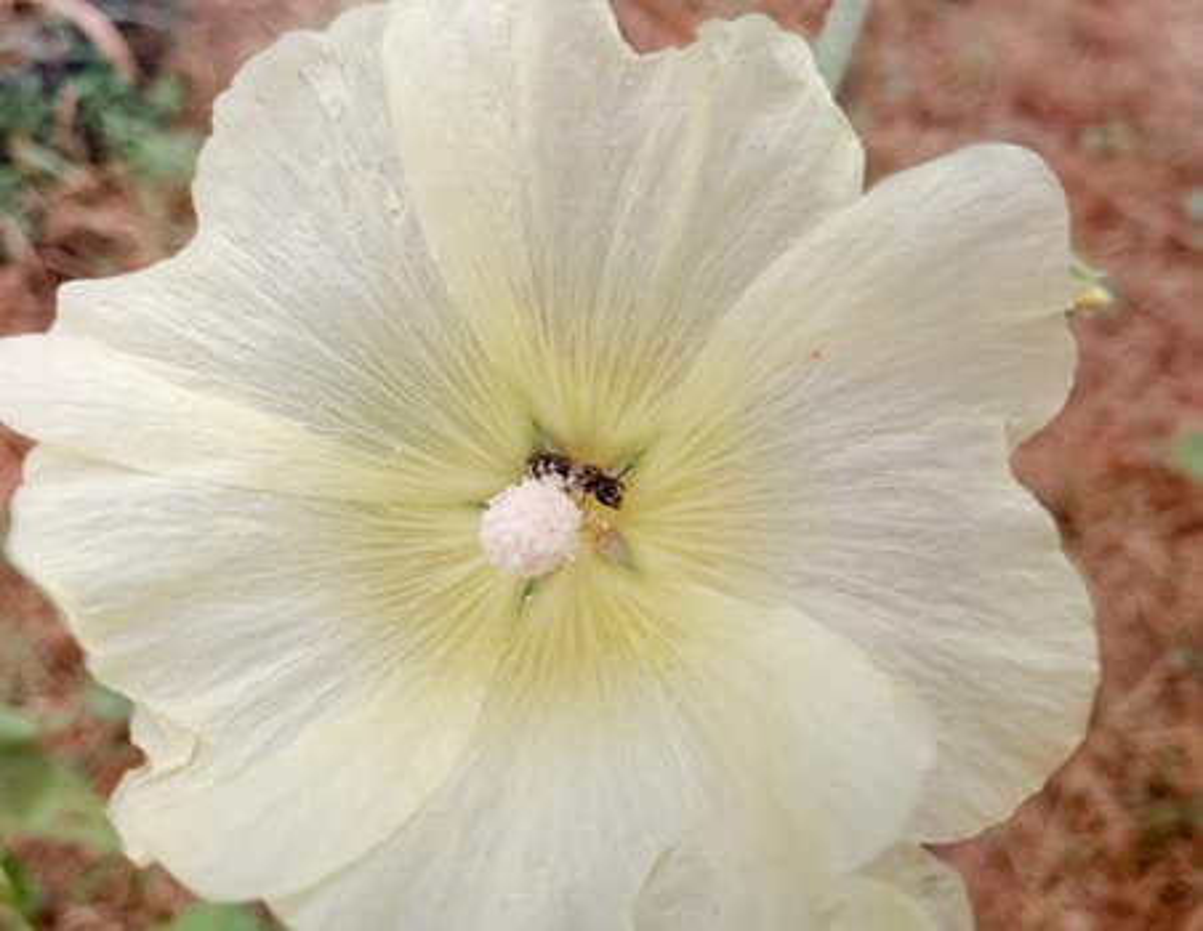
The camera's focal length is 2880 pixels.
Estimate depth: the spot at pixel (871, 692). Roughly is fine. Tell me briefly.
The spot at pixel (871, 692) has a depth from the camera of 24 cm.
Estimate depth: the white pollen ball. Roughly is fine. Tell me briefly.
The white pollen ball has a depth from the camera of 25 cm.
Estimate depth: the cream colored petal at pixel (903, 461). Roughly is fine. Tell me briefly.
The cream colored petal at pixel (903, 461) has a depth from the camera of 24 cm.
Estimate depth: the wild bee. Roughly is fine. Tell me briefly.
The wild bee has a depth from the camera of 26 cm.
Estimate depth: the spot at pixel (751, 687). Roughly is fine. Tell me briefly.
The spot at pixel (751, 687) has a depth from the camera of 25 cm.
